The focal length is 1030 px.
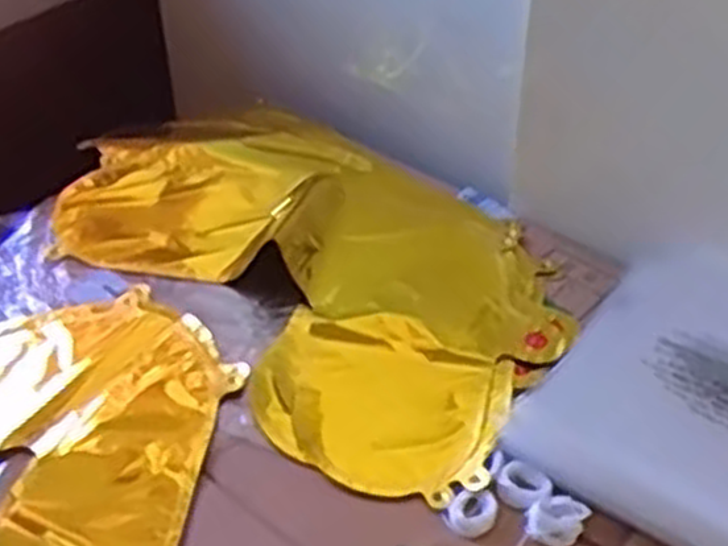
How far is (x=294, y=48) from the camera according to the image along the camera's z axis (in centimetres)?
133.9

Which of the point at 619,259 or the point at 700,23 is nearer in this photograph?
the point at 700,23

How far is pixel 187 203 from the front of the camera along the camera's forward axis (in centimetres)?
80.3

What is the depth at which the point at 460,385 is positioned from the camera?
64.0 cm

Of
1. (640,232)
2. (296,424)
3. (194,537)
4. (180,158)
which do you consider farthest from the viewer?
(180,158)

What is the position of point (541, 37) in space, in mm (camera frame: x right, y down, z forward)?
(118, -157, 696)

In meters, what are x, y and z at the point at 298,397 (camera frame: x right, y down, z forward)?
(-0.040, 0.077, 0.630)

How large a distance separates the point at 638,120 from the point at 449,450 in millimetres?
260

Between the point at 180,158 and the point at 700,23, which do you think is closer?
the point at 700,23

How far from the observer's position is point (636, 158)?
27.65 inches

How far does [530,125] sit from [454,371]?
20.2cm

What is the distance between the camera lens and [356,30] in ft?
4.475

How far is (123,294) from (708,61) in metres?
0.406

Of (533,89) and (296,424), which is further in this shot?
(533,89)

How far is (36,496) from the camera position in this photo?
580 millimetres

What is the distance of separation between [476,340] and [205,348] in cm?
17.5

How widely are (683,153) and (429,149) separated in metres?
0.456

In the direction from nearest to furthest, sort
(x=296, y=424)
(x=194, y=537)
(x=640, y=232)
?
(x=194, y=537), (x=296, y=424), (x=640, y=232)

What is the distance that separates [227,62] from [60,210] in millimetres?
617

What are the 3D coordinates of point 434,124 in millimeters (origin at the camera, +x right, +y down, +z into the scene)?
(73, -155, 1089)

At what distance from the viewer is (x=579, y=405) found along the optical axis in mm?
603

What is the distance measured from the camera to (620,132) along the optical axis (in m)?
0.703

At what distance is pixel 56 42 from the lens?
111.7 cm
